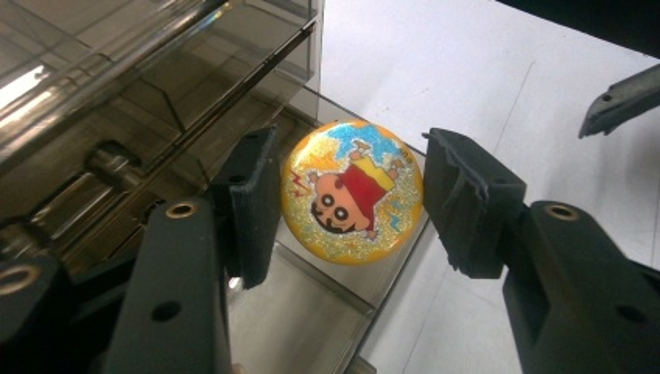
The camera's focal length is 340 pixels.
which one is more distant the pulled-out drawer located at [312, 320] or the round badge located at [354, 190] The pulled-out drawer
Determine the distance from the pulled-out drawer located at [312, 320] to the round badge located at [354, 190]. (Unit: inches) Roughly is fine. 3 inches
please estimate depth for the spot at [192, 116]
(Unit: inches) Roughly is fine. 4 inches
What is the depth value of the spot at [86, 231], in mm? 88 millimetres
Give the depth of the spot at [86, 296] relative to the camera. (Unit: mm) 67 millimetres
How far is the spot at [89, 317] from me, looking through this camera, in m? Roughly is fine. 0.06 metres
